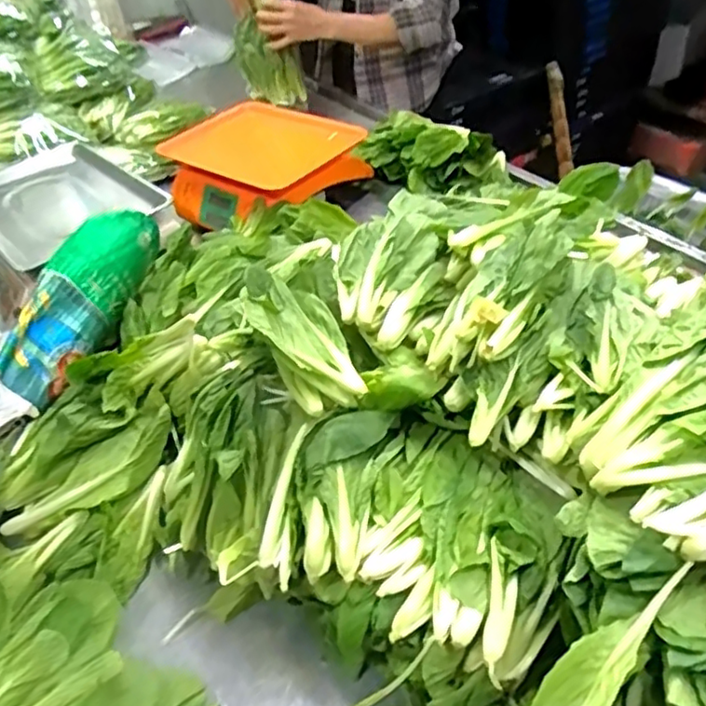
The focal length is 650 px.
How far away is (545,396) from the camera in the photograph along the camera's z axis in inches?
19.02

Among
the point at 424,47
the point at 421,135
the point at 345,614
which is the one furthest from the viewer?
the point at 424,47

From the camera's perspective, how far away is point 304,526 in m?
0.519

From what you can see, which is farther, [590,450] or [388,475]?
[388,475]

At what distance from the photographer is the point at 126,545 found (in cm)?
63.8

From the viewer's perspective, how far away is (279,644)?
0.664 m

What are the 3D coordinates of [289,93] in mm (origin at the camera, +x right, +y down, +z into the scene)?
(-137, -558, 1392)

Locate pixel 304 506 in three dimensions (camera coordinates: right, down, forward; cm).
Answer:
(-3.9, 12.2, 52.0)

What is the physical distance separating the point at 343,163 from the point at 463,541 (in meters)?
0.733

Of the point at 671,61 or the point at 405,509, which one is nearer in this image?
the point at 405,509

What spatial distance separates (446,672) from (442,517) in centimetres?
10.8

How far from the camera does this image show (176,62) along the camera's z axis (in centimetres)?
152.9

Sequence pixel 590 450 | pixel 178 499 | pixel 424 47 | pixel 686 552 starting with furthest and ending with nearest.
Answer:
pixel 424 47 → pixel 178 499 → pixel 590 450 → pixel 686 552

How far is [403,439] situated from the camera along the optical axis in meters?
0.559

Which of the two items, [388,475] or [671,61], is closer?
[388,475]

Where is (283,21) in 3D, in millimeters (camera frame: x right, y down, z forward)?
(-135, -644, 1257)

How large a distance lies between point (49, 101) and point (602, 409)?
3.813ft

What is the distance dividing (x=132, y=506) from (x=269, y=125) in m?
0.753

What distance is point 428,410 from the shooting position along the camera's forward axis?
0.544 m

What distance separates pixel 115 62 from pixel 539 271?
106.5 centimetres

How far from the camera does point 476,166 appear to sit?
3.465ft

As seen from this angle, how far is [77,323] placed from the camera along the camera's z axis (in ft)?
2.450

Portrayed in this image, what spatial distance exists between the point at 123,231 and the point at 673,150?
236.2 cm
